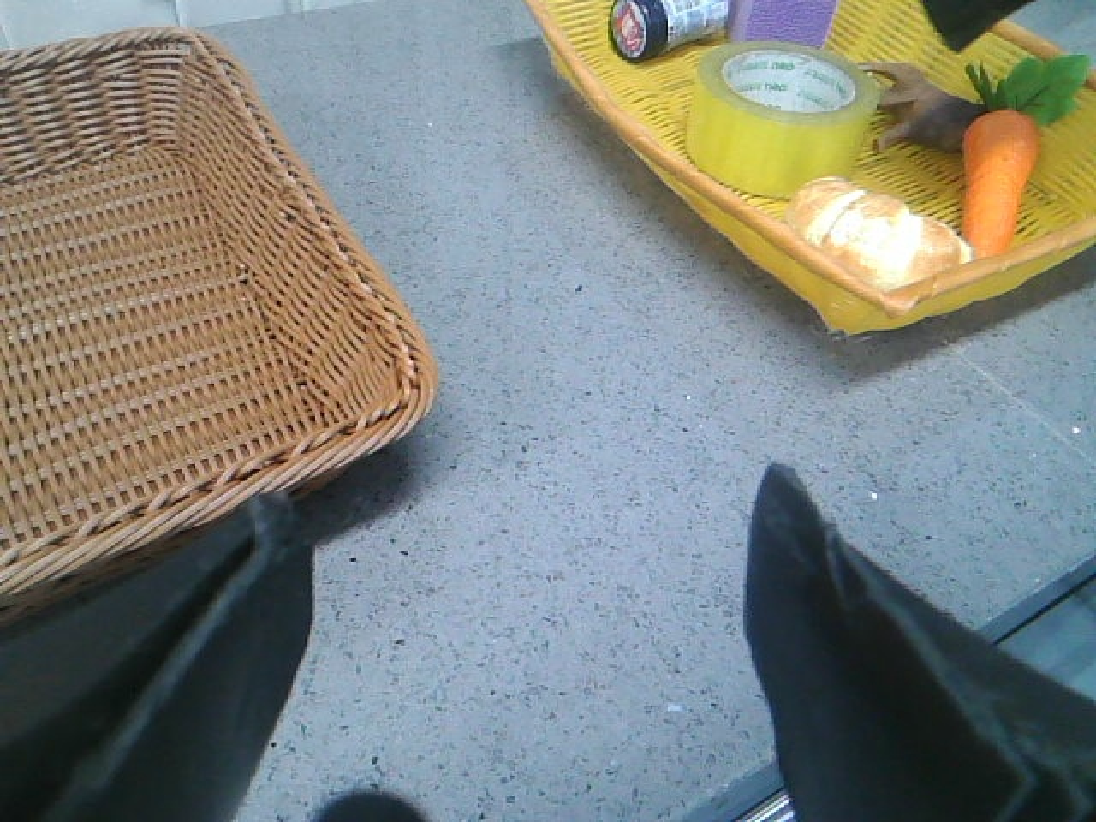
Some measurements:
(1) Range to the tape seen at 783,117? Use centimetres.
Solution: 48.5 centimetres.
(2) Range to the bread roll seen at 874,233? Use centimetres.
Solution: 40.8 centimetres.
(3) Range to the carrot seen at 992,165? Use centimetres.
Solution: 48.7 centimetres.
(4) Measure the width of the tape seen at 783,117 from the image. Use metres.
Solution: 0.106 metres.
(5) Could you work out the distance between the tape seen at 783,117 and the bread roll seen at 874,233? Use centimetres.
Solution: 11.3 centimetres.
